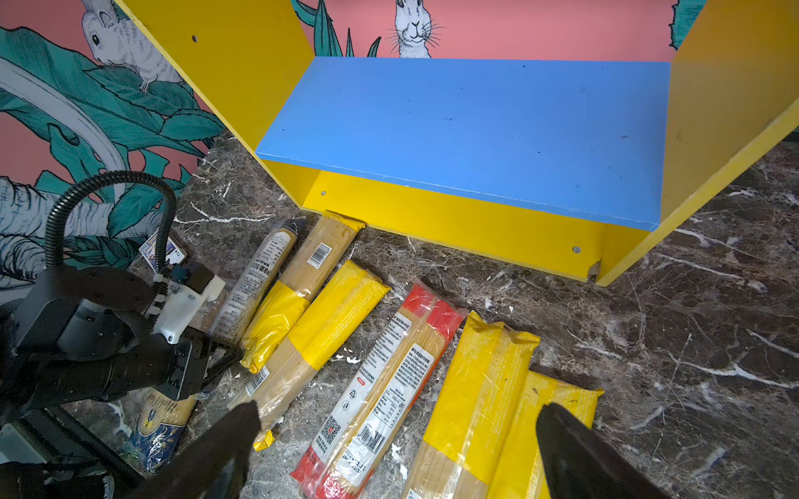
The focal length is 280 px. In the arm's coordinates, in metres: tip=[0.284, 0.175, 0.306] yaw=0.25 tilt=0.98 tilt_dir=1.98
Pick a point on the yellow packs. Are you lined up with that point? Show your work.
Yellow packs: pixel (476, 389)
Where the gripper would land, going straight down: (448, 418)
Offset right in the picture ≈ 0.034 m
Offset up in the picture ≈ 0.027 m
Picture right, in the arm's axes = (cos(yaw), sin(yaw)) = (cos(0.25), sin(0.25)) = (0.969, 0.247)
Picture up, in the arm's axes = (-sin(yaw), cos(yaw)) = (-0.247, 0.969)
Move = offset right × picture right + offset up × picture up = 0.034 × (0.969, 0.247) + 0.027 × (-0.247, 0.969) = (0.026, 0.035) m
Target = tip + move = (0.284, 0.175) + (0.026, 0.035) = (0.310, 0.210) m
Length of the move = √(0.026² + 0.035²) = 0.044 m
Lined up (within 0.02 m)? 0.044 ≥ 0.02, so no
